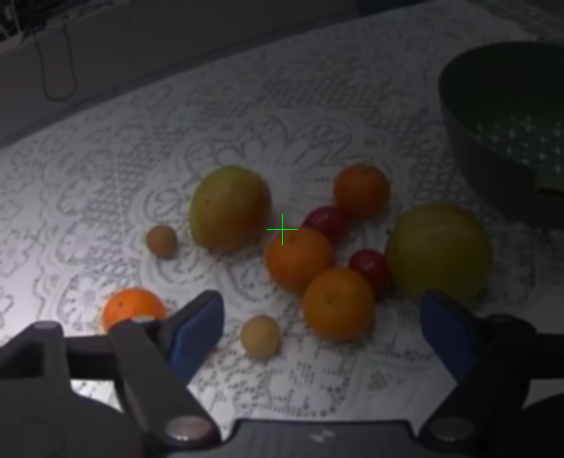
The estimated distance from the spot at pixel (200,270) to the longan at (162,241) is 40 mm.
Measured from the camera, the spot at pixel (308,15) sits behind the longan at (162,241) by 1271 mm.
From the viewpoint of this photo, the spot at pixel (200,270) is 350 mm away.
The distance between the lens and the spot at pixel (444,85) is 335 mm.
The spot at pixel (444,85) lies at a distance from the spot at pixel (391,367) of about 224 mm.
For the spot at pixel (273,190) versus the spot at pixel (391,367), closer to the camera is the spot at pixel (391,367).
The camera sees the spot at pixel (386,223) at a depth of 346 mm.
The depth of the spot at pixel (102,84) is 1525 mm.
